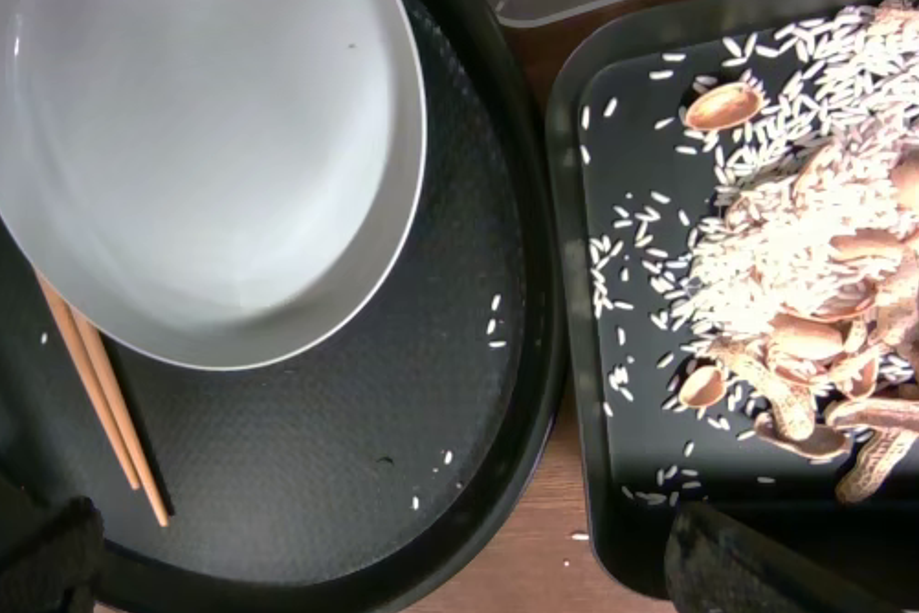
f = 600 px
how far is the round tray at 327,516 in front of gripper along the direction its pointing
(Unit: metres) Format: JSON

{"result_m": 0.143}

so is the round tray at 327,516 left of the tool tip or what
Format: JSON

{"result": true}

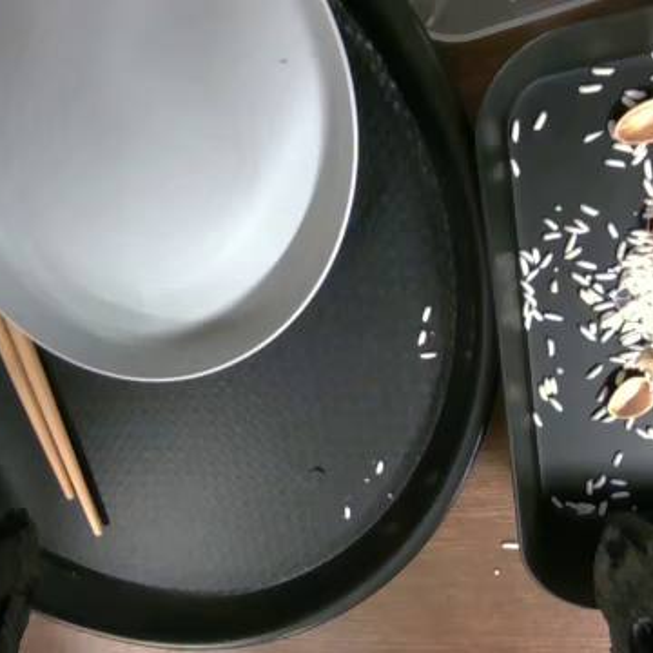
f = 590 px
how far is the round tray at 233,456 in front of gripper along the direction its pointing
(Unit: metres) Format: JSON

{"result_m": 0.149}

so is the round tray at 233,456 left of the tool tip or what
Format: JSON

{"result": true}

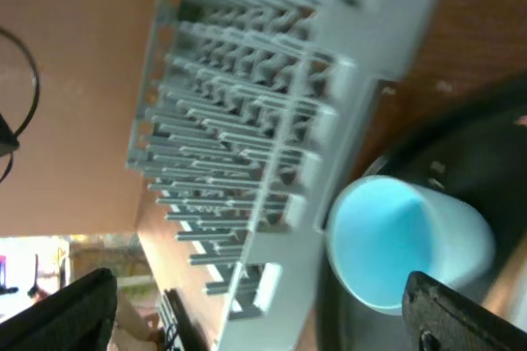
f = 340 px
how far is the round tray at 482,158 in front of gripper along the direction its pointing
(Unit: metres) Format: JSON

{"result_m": 0.139}

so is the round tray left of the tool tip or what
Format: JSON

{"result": false}

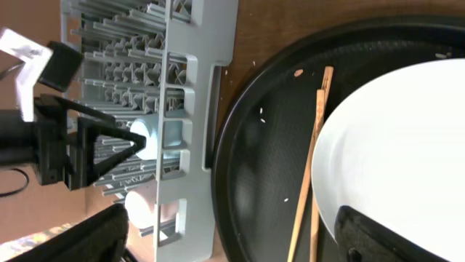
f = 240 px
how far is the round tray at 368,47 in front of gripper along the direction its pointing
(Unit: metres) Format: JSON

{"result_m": 0.153}

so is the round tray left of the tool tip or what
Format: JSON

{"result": false}

